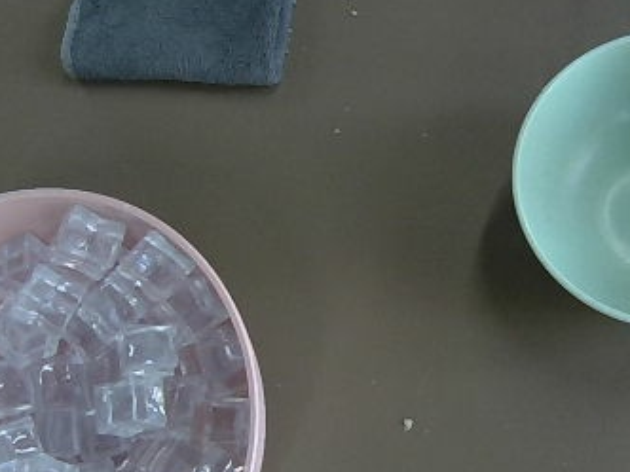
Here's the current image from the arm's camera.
Which has more distance from the camera: the surface at (302, 78) or the surface at (84, 461)?
the surface at (302, 78)
Which has more distance from the camera: the surface at (420, 364) or the surface at (0, 165)?
the surface at (0, 165)
Give me the depth of the surface at (315, 385). Measure in cm.
42.9cm
How far away does the surface at (416, 38) sit from the point where this was shot in cm?
46.9cm
Estimate how far the surface at (376, 469) lies from the surface at (420, 364) in the physical scene. Measure in cm.
5.4cm
